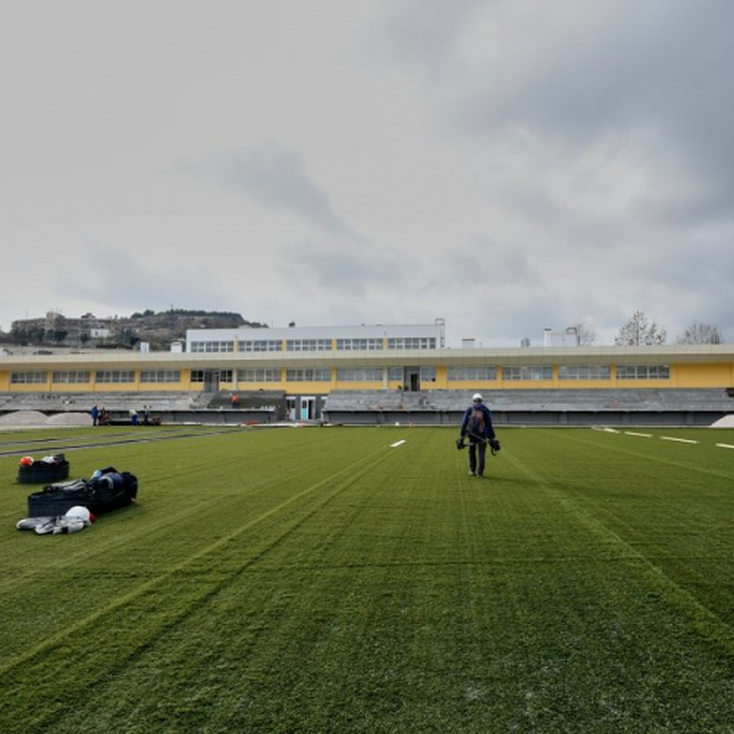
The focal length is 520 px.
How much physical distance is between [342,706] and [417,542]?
10.9ft

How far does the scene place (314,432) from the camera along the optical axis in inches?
1289

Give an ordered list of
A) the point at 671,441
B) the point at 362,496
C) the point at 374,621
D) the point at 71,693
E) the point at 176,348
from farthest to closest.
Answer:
the point at 176,348
the point at 671,441
the point at 362,496
the point at 374,621
the point at 71,693

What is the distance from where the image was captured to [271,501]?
8.48m

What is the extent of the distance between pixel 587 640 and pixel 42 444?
2317 cm

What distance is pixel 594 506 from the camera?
8070mm

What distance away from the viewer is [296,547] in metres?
5.73

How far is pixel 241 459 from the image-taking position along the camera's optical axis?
608 inches

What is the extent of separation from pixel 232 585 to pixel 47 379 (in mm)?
71377

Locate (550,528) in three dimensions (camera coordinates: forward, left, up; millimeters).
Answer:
(6590, -2305, -2028)

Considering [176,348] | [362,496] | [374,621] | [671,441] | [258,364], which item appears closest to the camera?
[374,621]

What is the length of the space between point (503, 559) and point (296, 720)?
3194 mm

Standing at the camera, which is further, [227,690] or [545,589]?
[545,589]

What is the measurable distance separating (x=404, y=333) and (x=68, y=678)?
66.5m

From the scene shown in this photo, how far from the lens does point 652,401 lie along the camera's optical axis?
4869 centimetres

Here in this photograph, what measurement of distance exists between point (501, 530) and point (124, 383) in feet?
214

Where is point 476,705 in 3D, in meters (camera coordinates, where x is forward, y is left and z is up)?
(2.78, -0.58, -1.79)

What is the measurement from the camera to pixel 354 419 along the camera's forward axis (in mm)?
50406

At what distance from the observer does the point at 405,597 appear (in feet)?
14.1

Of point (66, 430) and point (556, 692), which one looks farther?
point (66, 430)

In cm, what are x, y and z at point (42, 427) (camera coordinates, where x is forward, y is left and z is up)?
(4022, 2492, -463)

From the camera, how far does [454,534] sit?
632 centimetres

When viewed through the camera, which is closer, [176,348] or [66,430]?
[66,430]
